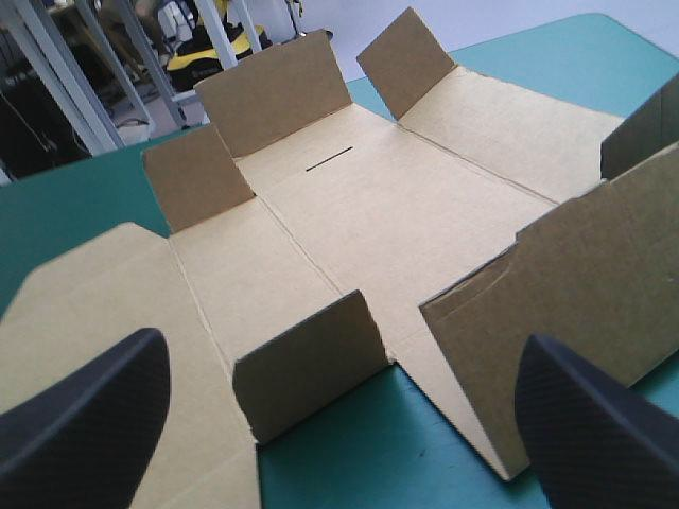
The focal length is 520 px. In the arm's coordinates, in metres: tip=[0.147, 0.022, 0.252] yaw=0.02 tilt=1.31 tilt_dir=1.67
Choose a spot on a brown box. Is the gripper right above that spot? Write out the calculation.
Brown box: at (371, 212)
Spot straight below the gripper: below the picture
Offset right in the picture ≈ -0.017 m
Offset up in the picture ≈ 0.307 m
Picture right, in the arm's axes = (cos(yaw), sin(yaw)) = (cos(0.02), sin(0.02)) = (1.000, 0.020)
Picture up, in the arm's axes = (-sin(yaw), cos(yaw)) = (-0.020, 1.000)
Move = offset right × picture right + offset up × picture up = -0.017 × (1.000, 0.020) + 0.307 × (-0.020, 1.000) = (-0.023, 0.307) m
New position = tip + move = (0.147, 0.022) + (-0.023, 0.307) = (0.124, 0.329) m
Distance to move = √((-0.023)² + 0.307²) = 0.308 m
Lined up (within 0.02 m)? 0.308 ≥ 0.02, so no
